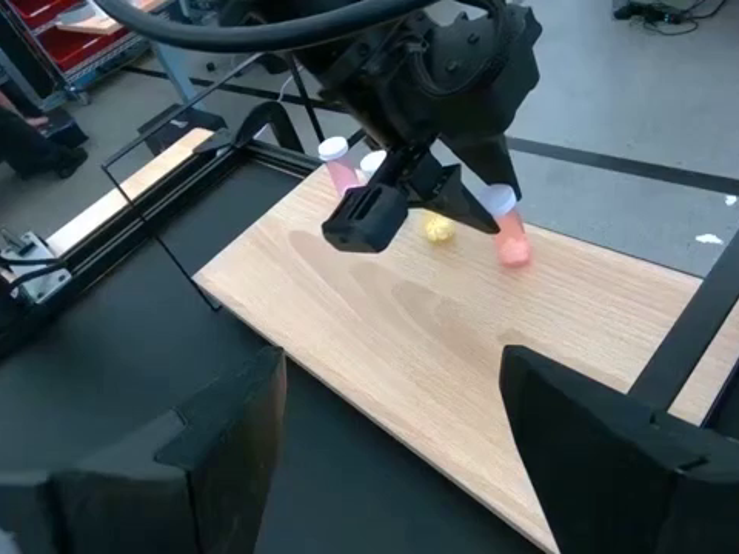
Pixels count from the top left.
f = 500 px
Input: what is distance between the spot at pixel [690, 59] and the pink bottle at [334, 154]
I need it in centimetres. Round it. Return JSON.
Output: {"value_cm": 213}
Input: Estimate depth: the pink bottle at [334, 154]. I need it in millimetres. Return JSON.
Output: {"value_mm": 441}
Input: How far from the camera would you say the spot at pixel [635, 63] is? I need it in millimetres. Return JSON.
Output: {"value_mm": 2079}
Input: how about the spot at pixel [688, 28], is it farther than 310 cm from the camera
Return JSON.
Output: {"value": false}
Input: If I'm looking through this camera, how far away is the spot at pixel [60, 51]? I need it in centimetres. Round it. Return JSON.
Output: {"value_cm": 341}
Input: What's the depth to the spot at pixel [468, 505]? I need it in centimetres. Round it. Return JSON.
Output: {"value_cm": 31}
